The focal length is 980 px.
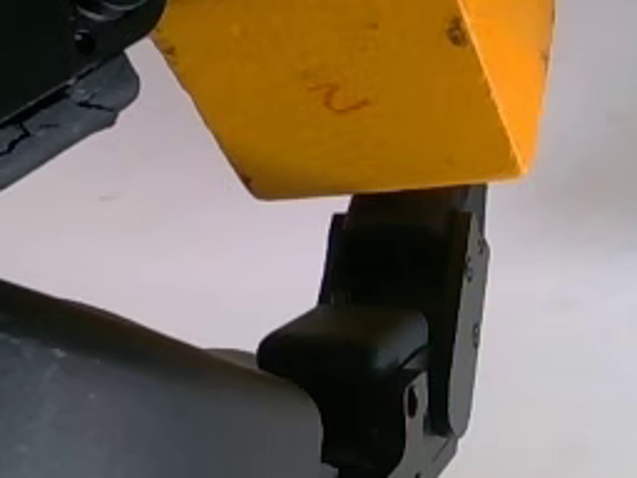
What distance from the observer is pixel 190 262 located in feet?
1.152

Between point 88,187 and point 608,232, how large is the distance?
0.157 meters

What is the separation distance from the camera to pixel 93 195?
0.311 m

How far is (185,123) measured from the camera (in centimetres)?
26.2

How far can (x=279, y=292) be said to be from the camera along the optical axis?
0.365m

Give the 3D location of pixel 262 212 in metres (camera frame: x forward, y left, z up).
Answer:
(0.307, 0.018, 0.009)

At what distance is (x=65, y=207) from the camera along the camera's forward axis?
0.321 metres

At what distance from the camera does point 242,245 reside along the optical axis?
1.088 feet

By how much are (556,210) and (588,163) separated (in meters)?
0.028

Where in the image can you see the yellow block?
[357, 28]

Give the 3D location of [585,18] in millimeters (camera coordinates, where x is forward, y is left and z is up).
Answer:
(204, -55, 46)

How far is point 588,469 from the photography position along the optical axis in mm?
513

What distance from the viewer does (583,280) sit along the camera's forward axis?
0.320m
